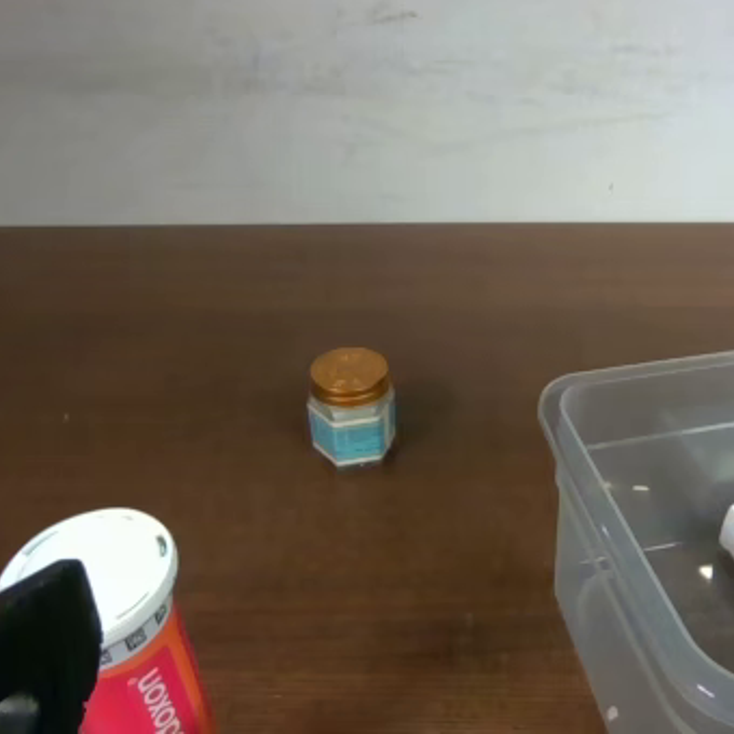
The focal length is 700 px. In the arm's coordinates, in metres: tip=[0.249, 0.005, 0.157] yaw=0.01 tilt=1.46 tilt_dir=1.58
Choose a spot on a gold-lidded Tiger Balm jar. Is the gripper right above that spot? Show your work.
Gold-lidded Tiger Balm jar: at (350, 409)
Spot straight below the gripper: below the picture
Error right in the picture ~ -0.044 m
Error up in the picture ~ 0.209 m
Picture right, in the arm's axes = (cos(yaw), sin(yaw)) = (cos(0.01), sin(0.01)) = (1.000, 0.010)
Picture up, in the arm's axes = (-sin(yaw), cos(yaw)) = (-0.010, 1.000)
Move = error right * picture right + error up * picture up = -0.044 * (1.000, 0.010) + 0.209 * (-0.010, 1.000) = (-0.046, 0.209) m
Target = tip + move = (0.249, 0.005) + (-0.046, 0.209) = (0.203, 0.214) m
Distance to move = sqrt((-0.046)**2 + 0.209**2) = 0.214 m
Lined up (within 0.02 m)? 0.214 >= 0.02, so no
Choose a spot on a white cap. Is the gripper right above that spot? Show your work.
White cap: at (117, 538)
Spot straight below the gripper: below the picture
Error right in the picture ~ -0.075 m
Error up in the picture ~ 0.052 m
Picture right, in the arm's axes = (cos(yaw), sin(yaw)) = (cos(0.01), sin(0.01)) = (1.000, 0.010)
Picture up, in the arm's axes = (-sin(yaw), cos(yaw)) = (-0.010, 1.000)
Move = error right * picture right + error up * picture up = -0.075 * (1.000, 0.010) + 0.052 * (-0.010, 1.000) = (-0.076, 0.051) m
Target = tip + move = (0.249, 0.005) + (-0.076, 0.051) = (0.173, 0.056) m
Distance to move = sqrt((-0.076)**2 + 0.051**2) = 0.092 m
Lined up (within 0.02 m)? 0.092 >= 0.02, so no
